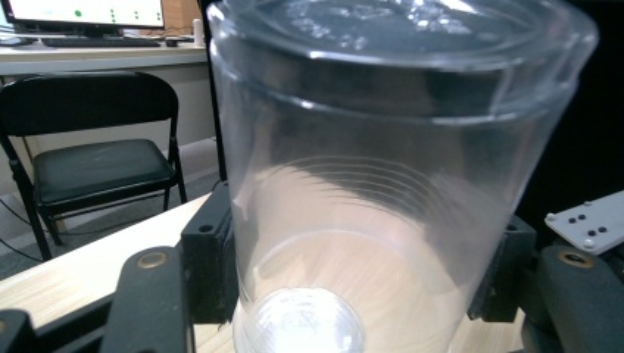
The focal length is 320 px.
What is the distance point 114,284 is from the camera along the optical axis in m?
0.366

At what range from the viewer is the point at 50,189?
3.081 feet

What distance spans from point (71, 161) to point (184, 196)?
391 mm

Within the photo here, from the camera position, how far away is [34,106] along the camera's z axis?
81.8cm

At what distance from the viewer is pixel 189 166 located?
5.996 feet

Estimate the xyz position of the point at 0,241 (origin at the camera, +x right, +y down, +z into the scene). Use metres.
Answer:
(-1.179, 0.247, 1.203)

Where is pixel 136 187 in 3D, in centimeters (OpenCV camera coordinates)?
(-57.9, 3.5, 104.5)

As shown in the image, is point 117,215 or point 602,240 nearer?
point 602,240

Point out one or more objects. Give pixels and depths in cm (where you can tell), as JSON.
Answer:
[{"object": "black folding chair", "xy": [94, 169], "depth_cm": 106.1}, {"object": "clear plastic cup", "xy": [383, 147]}]

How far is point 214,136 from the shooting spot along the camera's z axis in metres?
1.873

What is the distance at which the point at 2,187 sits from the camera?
1.121m

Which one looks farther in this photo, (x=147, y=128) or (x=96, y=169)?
(x=147, y=128)

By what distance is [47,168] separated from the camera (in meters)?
1.042

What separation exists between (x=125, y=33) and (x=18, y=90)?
1068mm

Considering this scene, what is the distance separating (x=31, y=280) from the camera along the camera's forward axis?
1.187 ft

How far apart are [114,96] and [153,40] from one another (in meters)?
0.840

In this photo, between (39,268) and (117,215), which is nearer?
(39,268)

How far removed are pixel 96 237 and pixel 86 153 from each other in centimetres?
43.9
